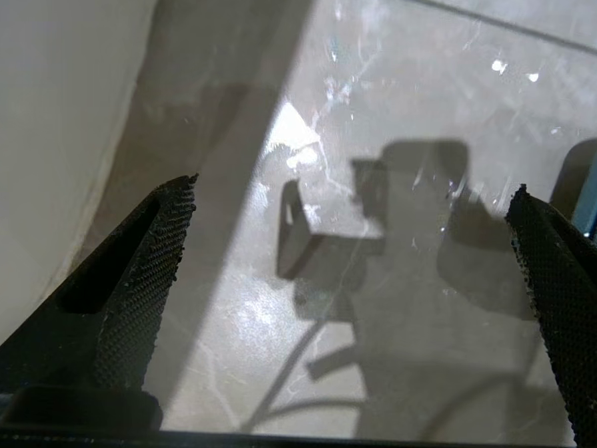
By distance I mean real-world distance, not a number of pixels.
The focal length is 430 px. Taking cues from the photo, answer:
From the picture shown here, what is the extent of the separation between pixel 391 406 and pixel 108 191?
22.8cm

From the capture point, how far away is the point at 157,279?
9.8 centimetres

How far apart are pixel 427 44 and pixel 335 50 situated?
0.053 metres

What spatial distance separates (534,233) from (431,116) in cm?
15.7

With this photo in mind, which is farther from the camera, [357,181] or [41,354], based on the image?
[357,181]

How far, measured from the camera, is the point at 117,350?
0.257ft

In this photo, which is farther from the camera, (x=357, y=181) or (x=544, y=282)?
(x=357, y=181)

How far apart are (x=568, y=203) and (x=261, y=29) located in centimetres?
20.8

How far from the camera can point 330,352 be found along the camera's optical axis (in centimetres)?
27.4

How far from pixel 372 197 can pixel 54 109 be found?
175 mm

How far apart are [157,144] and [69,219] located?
68 mm

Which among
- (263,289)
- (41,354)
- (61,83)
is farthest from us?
(263,289)

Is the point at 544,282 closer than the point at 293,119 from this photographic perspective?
Yes

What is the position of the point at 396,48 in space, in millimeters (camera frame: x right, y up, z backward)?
(57, 102, -244)

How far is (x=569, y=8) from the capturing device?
23.0 centimetres

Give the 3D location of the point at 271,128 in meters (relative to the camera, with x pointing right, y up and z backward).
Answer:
(-0.016, 0.058, -0.258)

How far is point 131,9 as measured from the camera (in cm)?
23.5

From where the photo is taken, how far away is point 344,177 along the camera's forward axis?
0.844 ft

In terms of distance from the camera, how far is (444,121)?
247mm

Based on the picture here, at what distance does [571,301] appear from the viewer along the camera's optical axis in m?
0.088

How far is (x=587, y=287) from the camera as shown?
84mm

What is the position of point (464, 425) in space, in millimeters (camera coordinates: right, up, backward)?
(108, -131, -274)

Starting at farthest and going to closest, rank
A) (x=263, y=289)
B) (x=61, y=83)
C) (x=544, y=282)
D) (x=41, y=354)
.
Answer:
1. (x=263, y=289)
2. (x=61, y=83)
3. (x=544, y=282)
4. (x=41, y=354)
